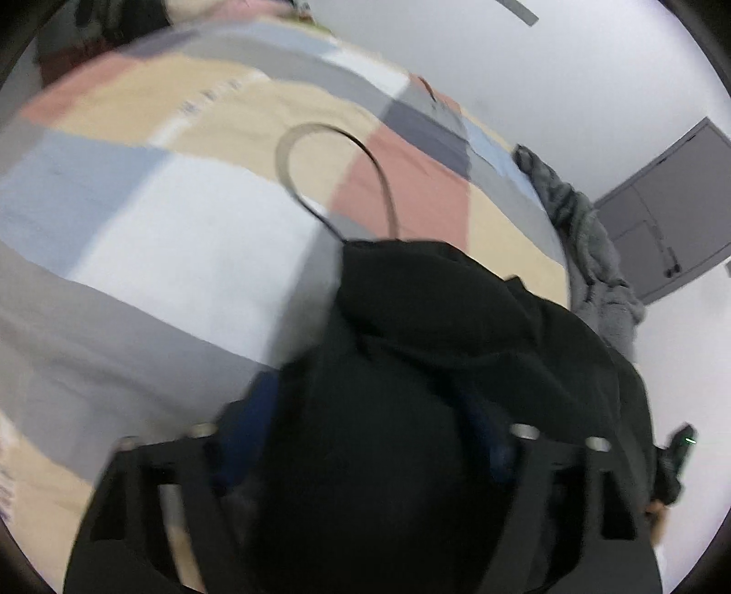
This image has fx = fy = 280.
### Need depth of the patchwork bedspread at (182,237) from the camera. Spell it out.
one hundred eighty-one millimetres

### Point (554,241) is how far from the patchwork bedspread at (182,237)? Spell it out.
six hundred seventy-four millimetres

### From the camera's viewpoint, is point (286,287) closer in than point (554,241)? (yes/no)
yes

